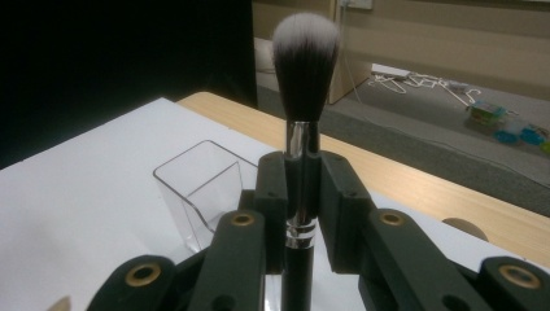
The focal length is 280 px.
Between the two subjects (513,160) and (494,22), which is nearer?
(494,22)

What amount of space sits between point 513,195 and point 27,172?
1773 millimetres

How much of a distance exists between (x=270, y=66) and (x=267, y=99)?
0.548 meters

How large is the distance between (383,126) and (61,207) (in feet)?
5.355

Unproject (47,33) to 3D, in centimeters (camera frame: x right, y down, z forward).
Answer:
(-60.2, -32.4, 74.1)

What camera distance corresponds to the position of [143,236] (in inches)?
12.08

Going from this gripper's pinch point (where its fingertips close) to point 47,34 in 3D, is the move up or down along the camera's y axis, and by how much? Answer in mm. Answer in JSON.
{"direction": "up", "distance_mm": 327}

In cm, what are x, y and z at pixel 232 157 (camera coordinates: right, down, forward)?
(-3.7, 0.2, 25.1)

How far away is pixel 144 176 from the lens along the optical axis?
383mm

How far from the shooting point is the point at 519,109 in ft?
5.659

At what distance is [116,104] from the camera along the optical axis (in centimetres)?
97.1

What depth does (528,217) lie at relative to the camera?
33.2 cm

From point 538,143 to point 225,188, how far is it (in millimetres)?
1950

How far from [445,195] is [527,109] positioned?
6.360 ft

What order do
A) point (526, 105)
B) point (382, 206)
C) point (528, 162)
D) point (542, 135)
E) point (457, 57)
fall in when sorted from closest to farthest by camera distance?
point (382, 206)
point (457, 57)
point (528, 162)
point (542, 135)
point (526, 105)

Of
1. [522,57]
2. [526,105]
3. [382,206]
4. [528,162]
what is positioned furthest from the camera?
[526,105]

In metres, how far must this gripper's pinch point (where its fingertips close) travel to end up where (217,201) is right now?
0.151

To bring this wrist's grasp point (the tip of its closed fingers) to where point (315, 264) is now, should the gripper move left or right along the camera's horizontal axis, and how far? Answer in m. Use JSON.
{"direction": "right", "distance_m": 0.031}

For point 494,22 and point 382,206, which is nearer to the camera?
point 382,206

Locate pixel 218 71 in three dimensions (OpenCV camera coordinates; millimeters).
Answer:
(-272, -405, 1367)

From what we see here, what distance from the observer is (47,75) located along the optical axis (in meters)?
0.769

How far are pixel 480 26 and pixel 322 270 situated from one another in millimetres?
1374

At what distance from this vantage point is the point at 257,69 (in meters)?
2.451

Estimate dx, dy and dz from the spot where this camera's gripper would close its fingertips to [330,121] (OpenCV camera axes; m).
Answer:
(0.361, -0.234, 1.771)

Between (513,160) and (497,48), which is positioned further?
(513,160)

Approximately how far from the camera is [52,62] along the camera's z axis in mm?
772

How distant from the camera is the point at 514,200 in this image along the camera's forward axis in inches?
52.93
